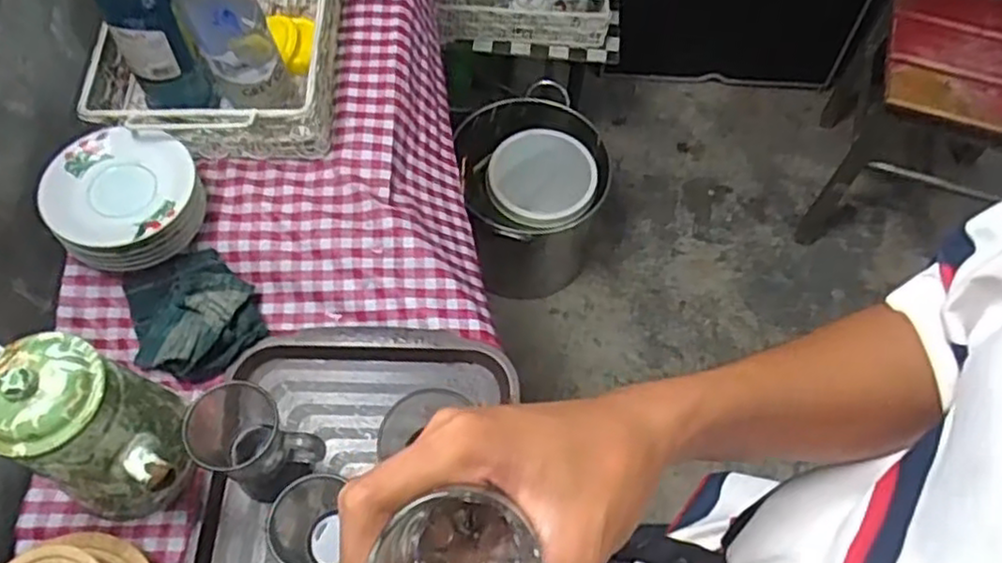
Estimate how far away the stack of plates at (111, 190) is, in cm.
75.9
